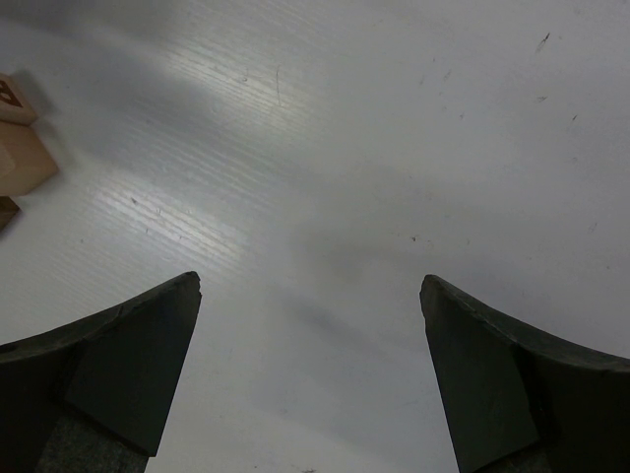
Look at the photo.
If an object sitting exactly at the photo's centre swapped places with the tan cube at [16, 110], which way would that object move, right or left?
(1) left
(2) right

1

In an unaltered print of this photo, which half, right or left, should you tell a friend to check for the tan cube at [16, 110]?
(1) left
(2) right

1

